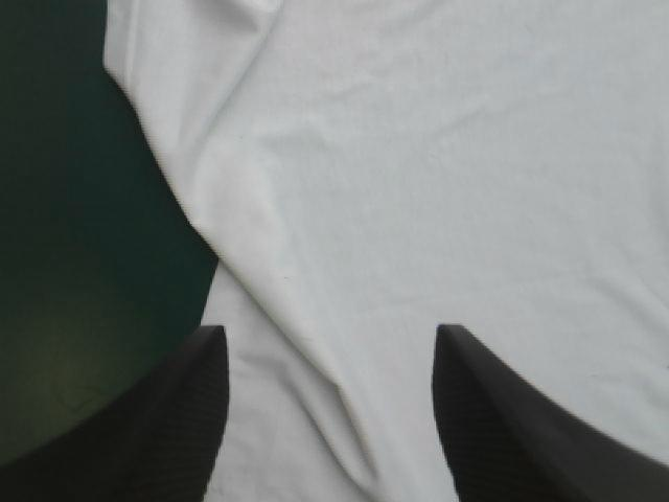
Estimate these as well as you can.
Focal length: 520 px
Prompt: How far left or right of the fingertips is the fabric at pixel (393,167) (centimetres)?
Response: right: 3.8 centimetres

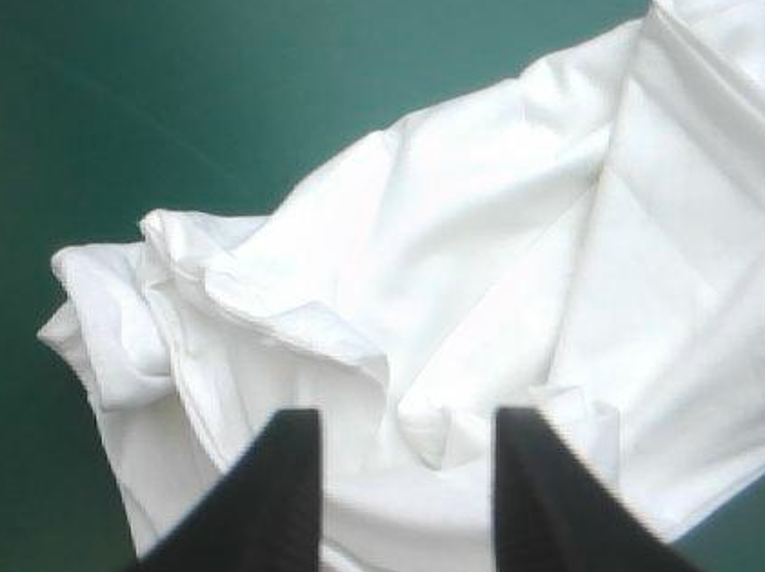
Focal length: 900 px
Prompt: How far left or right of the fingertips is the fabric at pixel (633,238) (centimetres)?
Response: right: 8.8 centimetres

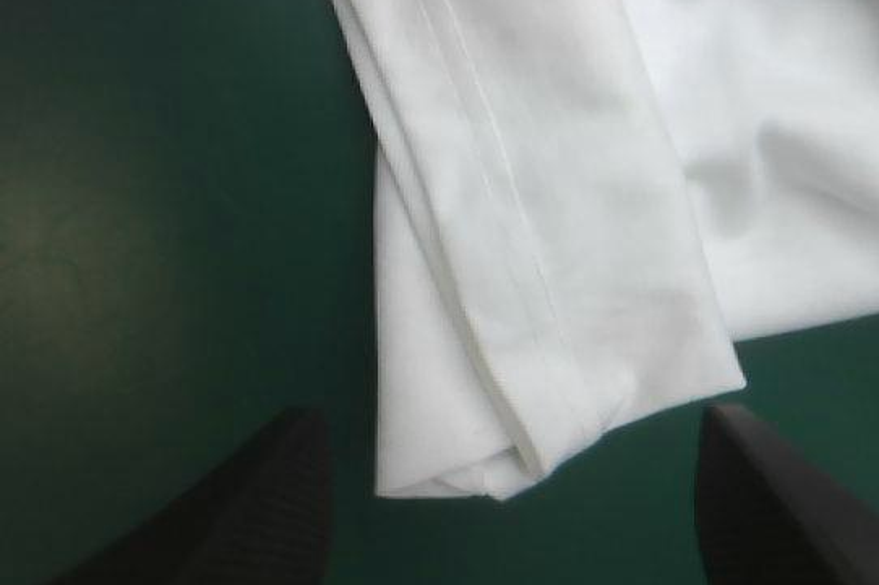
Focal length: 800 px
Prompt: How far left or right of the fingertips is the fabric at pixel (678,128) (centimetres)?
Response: right: 4.2 centimetres

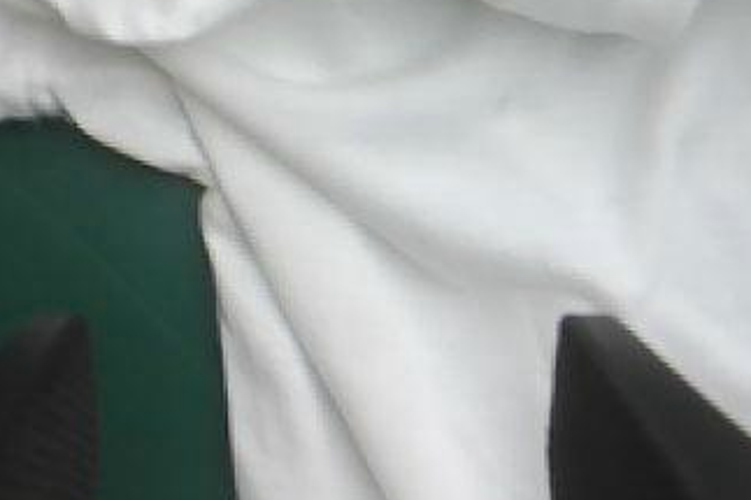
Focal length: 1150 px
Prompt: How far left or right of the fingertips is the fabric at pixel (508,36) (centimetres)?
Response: right: 4.8 centimetres

